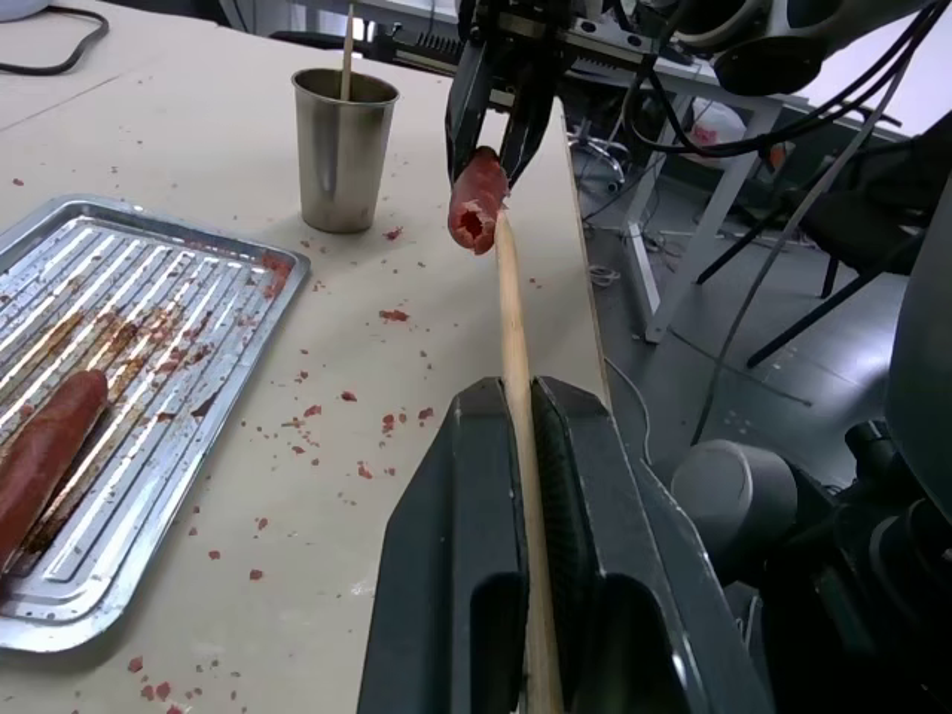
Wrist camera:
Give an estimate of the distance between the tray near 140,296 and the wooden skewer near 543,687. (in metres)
0.282 meters

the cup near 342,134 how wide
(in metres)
0.052 meters

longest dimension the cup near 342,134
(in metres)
0.079 meters

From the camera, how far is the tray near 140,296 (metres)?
0.279 meters

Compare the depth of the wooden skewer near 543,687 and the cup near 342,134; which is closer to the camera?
the wooden skewer

